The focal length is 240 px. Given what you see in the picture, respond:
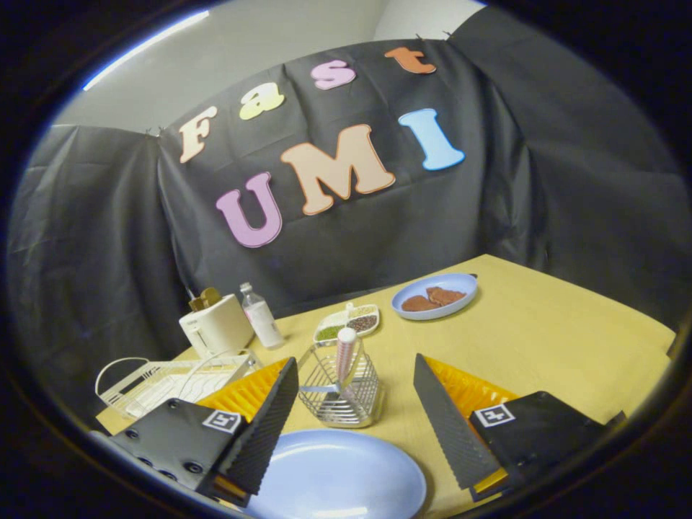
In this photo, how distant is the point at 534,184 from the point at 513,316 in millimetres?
674

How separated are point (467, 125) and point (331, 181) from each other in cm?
57.6

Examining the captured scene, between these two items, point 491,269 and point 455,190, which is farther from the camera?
point 455,190

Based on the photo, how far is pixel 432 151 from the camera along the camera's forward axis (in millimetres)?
721

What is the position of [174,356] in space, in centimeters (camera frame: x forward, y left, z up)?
(70.3, 72.5, -44.5)

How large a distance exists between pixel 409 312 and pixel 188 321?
53.3 centimetres

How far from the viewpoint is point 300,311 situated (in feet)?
3.011

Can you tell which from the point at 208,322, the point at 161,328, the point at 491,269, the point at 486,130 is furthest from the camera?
the point at 161,328

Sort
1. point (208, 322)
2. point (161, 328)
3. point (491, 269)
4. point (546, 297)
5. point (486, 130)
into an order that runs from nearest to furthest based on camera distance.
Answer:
point (546, 297) → point (208, 322) → point (491, 269) → point (486, 130) → point (161, 328)

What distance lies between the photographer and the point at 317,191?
32.01 inches

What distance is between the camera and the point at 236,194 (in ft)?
2.779

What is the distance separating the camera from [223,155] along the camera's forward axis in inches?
32.22

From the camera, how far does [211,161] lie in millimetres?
827

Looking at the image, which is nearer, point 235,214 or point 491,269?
point 491,269

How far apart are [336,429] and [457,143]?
0.954 m

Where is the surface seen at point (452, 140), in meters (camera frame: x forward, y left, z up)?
(0.697, -0.378, 0.504)

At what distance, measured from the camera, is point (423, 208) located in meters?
0.766

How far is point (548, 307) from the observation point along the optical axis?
0.290 m

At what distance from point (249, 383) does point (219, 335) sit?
0.502 metres

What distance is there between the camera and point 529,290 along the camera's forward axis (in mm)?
370

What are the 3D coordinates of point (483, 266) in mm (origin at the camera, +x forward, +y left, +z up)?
(591, -389, -19)

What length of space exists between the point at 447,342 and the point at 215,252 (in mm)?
929
